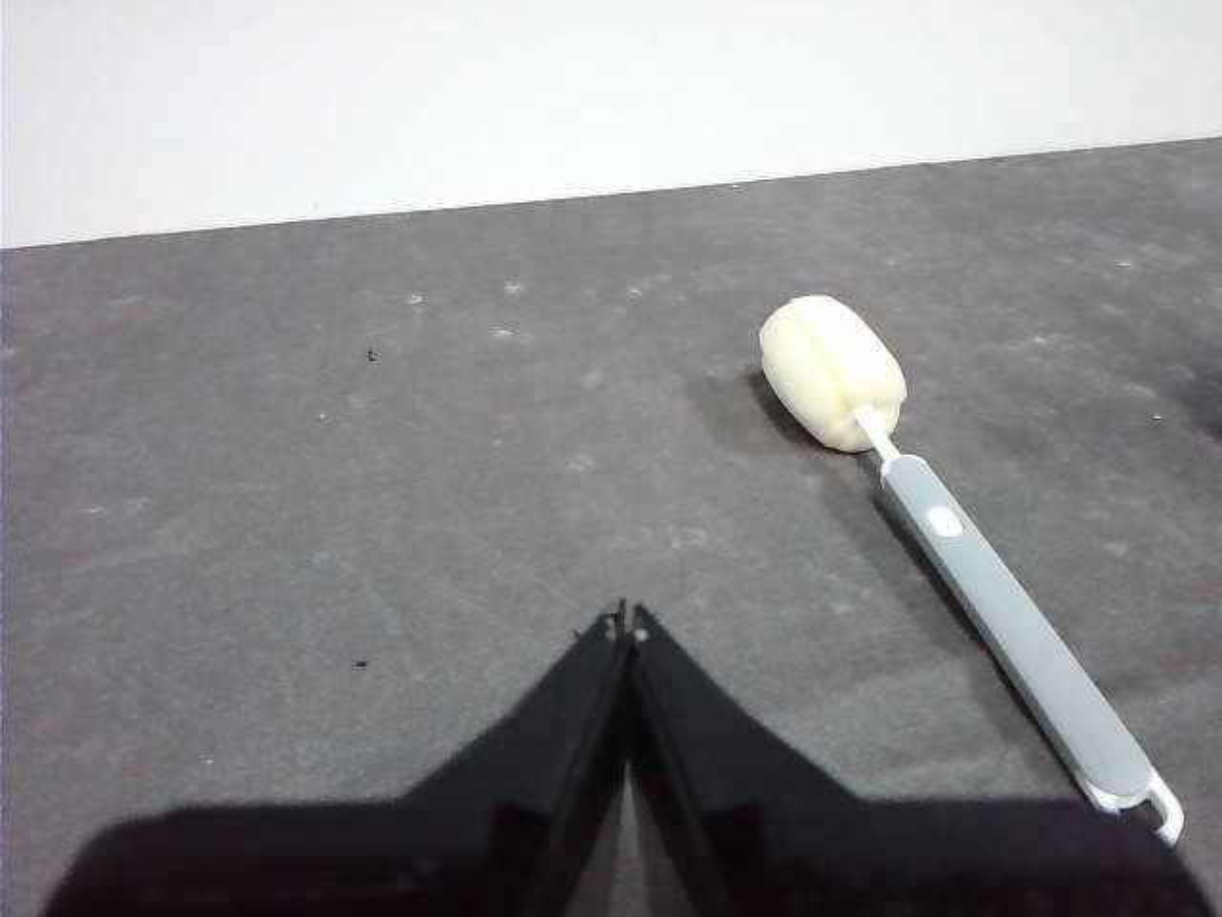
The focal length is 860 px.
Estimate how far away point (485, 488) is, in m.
0.377
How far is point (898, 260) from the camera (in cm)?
59.8
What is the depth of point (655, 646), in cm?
11.5
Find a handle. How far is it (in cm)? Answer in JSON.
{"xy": [1114, 772], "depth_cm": 23.5}
